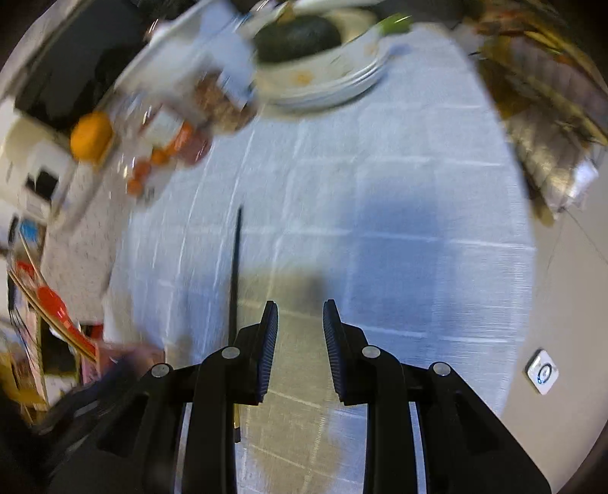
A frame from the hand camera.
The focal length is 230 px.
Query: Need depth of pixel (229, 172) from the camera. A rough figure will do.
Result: Roughly 26 centimeters
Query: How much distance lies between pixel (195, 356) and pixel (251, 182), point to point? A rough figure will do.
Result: Roughly 20 centimeters
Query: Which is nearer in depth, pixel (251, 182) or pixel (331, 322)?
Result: Pixel (331, 322)
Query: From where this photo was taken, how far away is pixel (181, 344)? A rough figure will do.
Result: Roughly 23 centimeters
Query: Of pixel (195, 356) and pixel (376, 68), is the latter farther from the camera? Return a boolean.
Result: False
